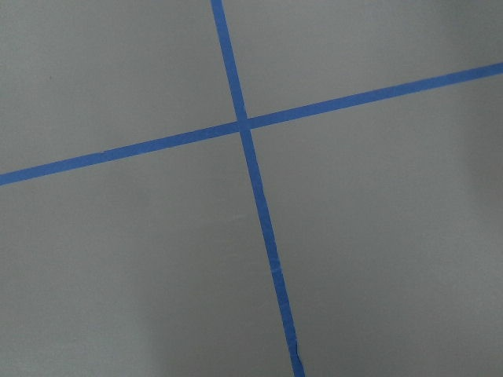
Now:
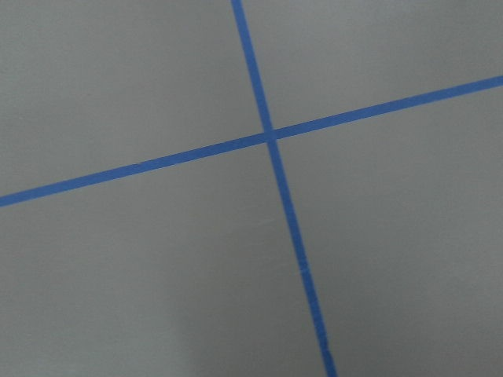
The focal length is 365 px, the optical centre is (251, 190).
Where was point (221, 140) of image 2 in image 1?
[191, 128]
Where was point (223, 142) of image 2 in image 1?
[194, 131]
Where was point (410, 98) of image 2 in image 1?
[398, 87]
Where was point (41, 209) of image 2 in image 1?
out of view
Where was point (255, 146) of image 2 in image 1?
[227, 135]
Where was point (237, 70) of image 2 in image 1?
[211, 53]
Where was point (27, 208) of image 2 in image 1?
out of view
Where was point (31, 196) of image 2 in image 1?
out of view
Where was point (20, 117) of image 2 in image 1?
out of view
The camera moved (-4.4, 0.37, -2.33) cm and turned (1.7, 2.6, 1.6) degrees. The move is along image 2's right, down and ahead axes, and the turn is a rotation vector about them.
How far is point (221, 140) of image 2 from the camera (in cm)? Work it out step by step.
Match in image 1: (191, 128)
Lens distortion: small
With the camera's turn undone = (191, 128) rotated by (-1.7, -2.6, -1.6) degrees = (173, 141)
Shift in x = 173 - 221 = -48 px
Pixels from centre = 173 - 251 = -78 px
Depth = (focal length · move right - pixels from centre · move ahead) / shift = (365 · (-4.4) - (-78) · (-2.33)) / (-48) = (-1606 - 181.74) / (-48) = -1787.74 / (-48) = 37.2 cm
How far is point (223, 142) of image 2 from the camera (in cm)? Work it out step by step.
Match in image 1: (194, 131)
Lens distortion: small
With the camera's turn undone = (194, 131) rotated by (-1.7, -2.6, -1.6) degrees = (176, 143)
Shift in x = 176 - 223 = -47 px
Pixels from centre = 176 - 251 = -75 px
Depth = (focal length · move right - pixels from centre · move ahead) / shift = (365 · (-4.4) - (-75) · (-2.33)) / (-47) = (-1606 - 174.75) / (-47) = -1780.75 / (-47) = 37.9 cm
